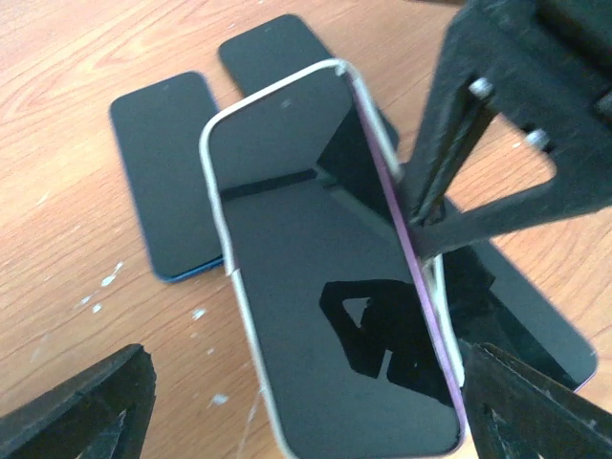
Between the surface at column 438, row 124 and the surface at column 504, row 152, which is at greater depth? The surface at column 504, row 152, by depth.
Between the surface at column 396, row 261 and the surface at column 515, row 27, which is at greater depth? The surface at column 396, row 261, by depth.
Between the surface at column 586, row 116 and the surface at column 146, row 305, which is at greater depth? The surface at column 146, row 305, by depth.
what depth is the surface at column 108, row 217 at 235mm.
